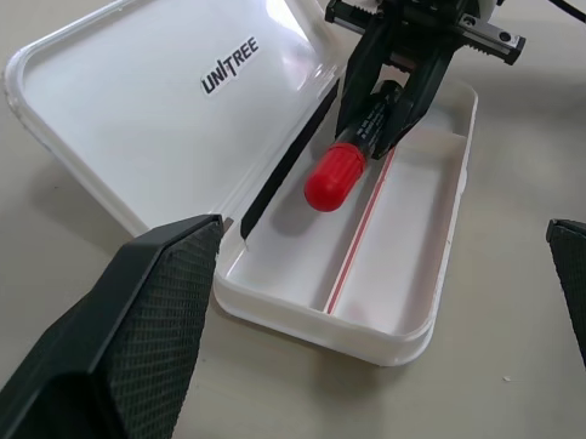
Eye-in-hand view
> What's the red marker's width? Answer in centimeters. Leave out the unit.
1.6
